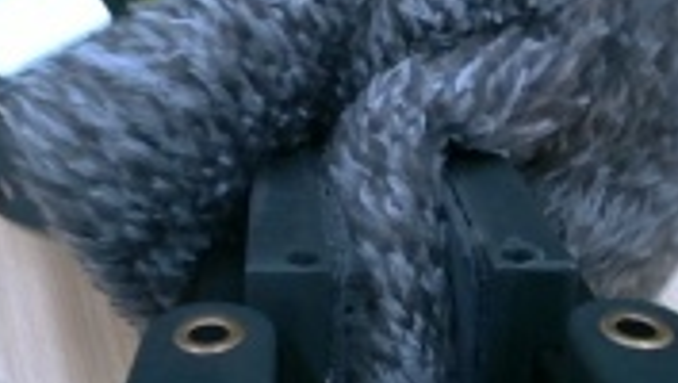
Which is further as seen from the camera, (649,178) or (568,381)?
(649,178)

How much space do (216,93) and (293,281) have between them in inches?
0.84

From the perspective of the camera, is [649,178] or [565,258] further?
[649,178]

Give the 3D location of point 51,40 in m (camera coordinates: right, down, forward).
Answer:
(-0.037, -0.019, 0.103)

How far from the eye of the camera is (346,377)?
8.1 cm

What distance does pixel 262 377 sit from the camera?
0.208 ft

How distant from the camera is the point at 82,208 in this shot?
0.270 ft

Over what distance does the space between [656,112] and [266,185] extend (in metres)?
0.05

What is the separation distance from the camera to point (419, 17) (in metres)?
0.09

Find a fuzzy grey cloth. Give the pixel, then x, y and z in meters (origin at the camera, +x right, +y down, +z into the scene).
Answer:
[415, 112], at (0.008, -0.008, 0.087)

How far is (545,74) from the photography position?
0.09 metres

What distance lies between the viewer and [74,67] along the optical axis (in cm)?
8.0

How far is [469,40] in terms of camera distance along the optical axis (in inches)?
3.50

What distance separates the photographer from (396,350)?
0.08 metres

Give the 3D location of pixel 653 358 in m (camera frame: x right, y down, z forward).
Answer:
(0.025, 0.013, 0.068)

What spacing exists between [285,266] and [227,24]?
25mm

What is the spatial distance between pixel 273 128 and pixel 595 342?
0.125 feet

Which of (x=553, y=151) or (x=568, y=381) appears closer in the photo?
(x=568, y=381)
